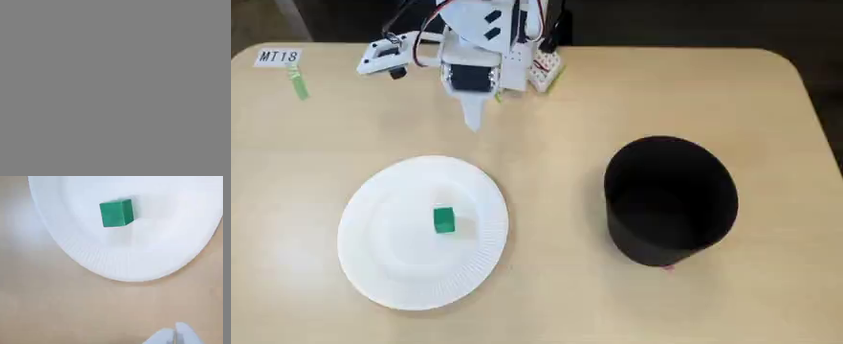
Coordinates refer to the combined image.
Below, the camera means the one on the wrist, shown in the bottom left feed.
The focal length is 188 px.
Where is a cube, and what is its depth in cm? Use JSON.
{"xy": [116, 213], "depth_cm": 17.4}
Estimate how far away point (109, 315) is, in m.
0.240
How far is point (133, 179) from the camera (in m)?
0.175
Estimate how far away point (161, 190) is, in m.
0.172
